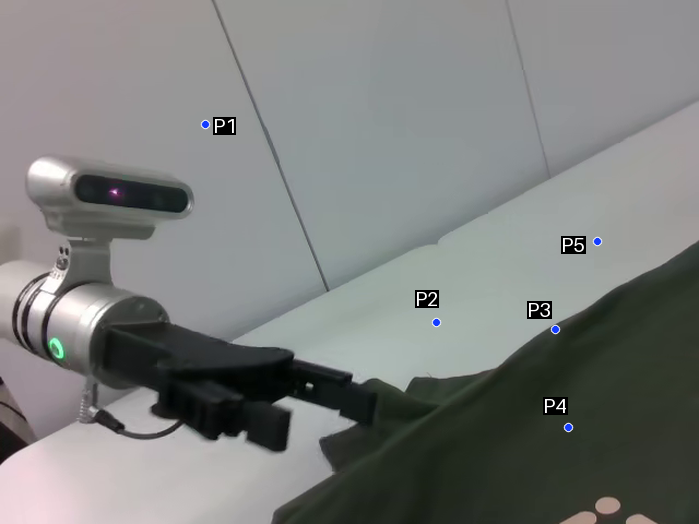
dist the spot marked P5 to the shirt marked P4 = 32.5 cm
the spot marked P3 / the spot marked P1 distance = 48.0 cm
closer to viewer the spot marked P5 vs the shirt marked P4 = The shirt marked P4
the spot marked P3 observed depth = 55.0 cm
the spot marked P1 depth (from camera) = 79.9 cm
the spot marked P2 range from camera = 67.8 cm
